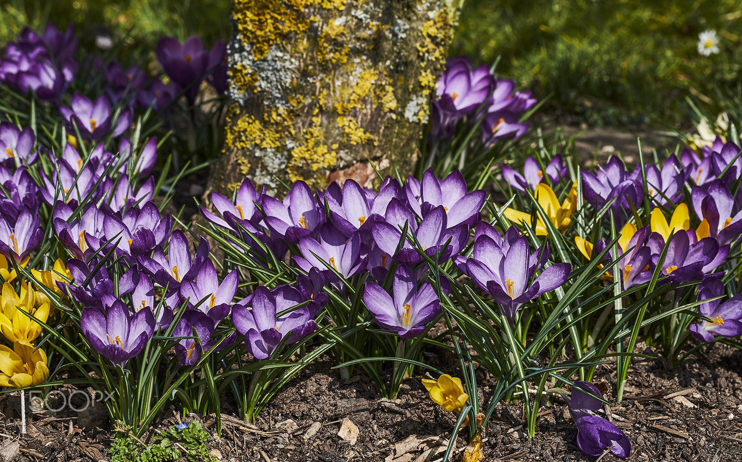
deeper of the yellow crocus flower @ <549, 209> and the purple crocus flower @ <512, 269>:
the yellow crocus flower
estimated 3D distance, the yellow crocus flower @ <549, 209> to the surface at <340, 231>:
16.6 centimeters
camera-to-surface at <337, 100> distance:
66.7 centimeters
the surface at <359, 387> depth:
53.8 centimeters
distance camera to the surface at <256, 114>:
67.7 centimeters
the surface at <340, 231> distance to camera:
50.3 centimeters
